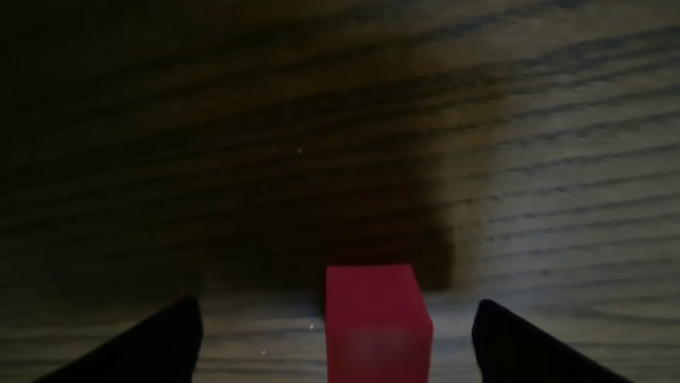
distance camera the table located at (x=319, y=128)
Give it in centimetres. Answer in JSON. -> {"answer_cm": 9.2}
Given 7 cm, is the surface at (x=111, y=47) nearer the camera than that? Answer in JSON. -> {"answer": false}
dist the table located at (x=319, y=128) to the surface at (x=364, y=230) in centimetres? Answer in JSON. -> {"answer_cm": 3.3}
Range to the surface at (x=96, y=265) in centimetres? Answer in JSON. -> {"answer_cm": 10.5}
Is the surface at (x=214, y=157) nearer than 20 cm to the camera or not? Answer in JSON. -> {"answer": true}
What's the camera depth reading for the surface at (x=312, y=188) in centimetres? Answer in JSON. -> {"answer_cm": 9.7}
Estimate how far from the lens the surface at (x=662, y=288) is. Give it in centimetres. Answer in JSON. -> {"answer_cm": 11.2}
